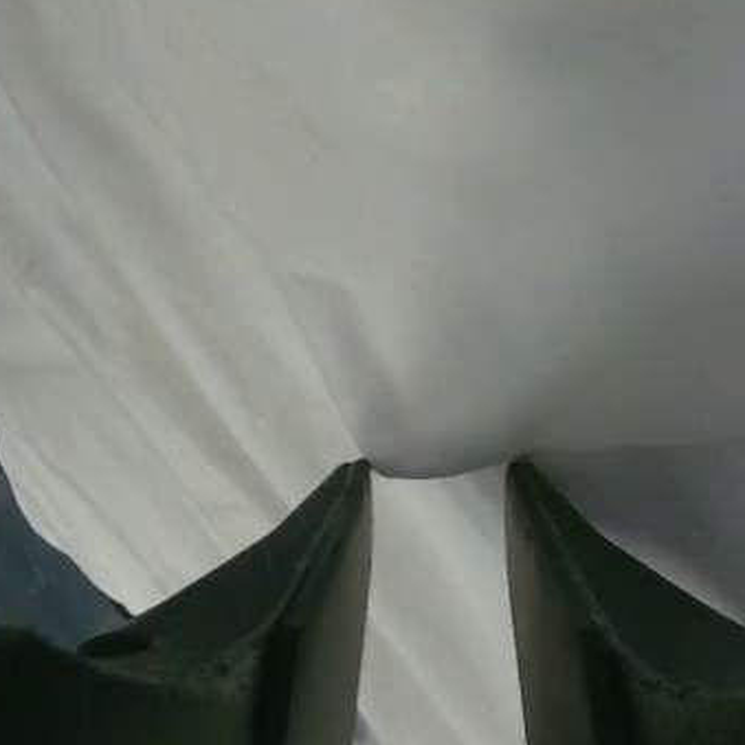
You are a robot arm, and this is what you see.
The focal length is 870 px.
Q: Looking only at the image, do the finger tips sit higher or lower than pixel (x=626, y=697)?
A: higher
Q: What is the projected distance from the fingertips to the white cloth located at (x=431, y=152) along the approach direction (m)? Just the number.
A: 0.021
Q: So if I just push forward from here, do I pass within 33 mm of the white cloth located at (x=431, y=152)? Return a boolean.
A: false
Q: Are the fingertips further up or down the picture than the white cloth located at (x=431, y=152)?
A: down
